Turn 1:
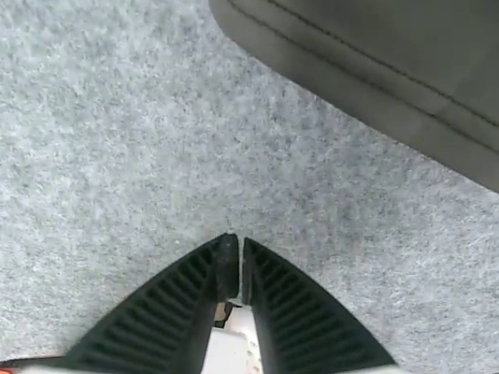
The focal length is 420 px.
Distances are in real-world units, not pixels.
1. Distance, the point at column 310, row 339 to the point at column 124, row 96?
roughly 0.133 m
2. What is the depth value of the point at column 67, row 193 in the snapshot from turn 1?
roughly 0.218 m
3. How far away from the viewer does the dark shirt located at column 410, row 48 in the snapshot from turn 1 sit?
roughly 0.118 m
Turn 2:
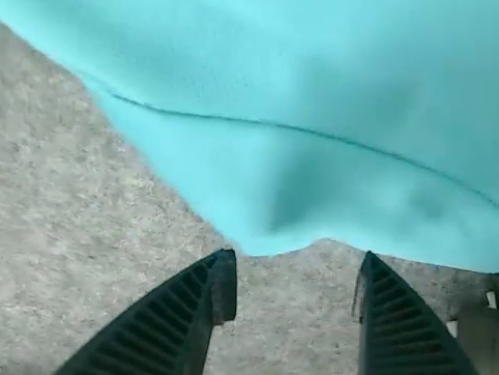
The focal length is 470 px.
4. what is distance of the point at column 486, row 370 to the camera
roughly 0.148 m
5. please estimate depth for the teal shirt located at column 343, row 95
roughly 0.140 m
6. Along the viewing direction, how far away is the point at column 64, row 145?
roughly 0.166 m
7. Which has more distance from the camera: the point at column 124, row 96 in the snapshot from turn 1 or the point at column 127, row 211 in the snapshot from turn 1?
the point at column 127, row 211 in the snapshot from turn 1
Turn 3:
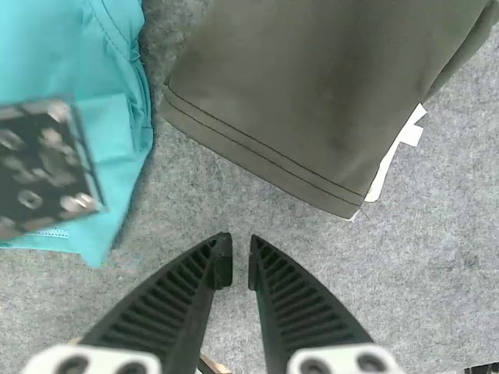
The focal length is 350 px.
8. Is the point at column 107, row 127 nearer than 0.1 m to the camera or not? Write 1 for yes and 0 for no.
0
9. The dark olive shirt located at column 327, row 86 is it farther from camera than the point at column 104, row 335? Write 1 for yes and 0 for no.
1
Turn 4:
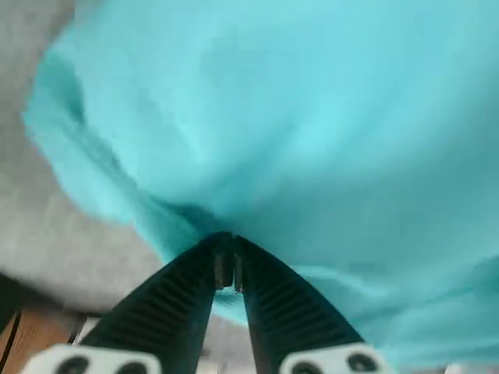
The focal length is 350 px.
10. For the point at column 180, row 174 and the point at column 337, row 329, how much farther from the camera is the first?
roughly 0.043 m
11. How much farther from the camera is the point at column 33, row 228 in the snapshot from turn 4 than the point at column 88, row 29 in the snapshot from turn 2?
0.036 m
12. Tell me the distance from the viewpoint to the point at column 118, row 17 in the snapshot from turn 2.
roughly 0.137 m
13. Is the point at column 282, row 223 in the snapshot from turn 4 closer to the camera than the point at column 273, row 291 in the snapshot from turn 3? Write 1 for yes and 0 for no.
0
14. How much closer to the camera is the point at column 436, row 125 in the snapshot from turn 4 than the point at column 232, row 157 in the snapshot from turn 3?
0.110 m
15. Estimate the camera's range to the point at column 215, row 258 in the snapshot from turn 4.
roughly 0.119 m
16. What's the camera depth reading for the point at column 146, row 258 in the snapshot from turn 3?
roughly 0.259 m
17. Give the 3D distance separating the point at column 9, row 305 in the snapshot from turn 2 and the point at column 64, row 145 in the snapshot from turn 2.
roughly 0.102 m
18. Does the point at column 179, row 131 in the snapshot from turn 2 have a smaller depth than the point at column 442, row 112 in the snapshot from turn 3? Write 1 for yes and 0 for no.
1
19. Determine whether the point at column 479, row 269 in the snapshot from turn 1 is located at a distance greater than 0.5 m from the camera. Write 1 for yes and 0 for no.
0
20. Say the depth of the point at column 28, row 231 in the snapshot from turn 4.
roughly 0.177 m
